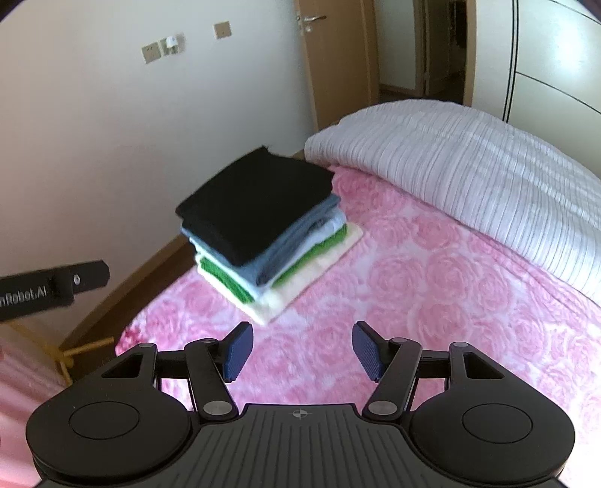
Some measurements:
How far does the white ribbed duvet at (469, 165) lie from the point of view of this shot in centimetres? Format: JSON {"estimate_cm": 60.0}
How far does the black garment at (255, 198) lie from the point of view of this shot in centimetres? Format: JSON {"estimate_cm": 50.8}
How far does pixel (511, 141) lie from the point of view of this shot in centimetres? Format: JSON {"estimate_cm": 64.0}
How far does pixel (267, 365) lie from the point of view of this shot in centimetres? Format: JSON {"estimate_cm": 47.1}
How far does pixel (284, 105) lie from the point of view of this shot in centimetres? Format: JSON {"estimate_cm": 168.9}
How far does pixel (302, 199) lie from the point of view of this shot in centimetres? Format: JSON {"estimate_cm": 49.6}
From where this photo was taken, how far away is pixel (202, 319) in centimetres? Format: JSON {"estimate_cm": 56.8}
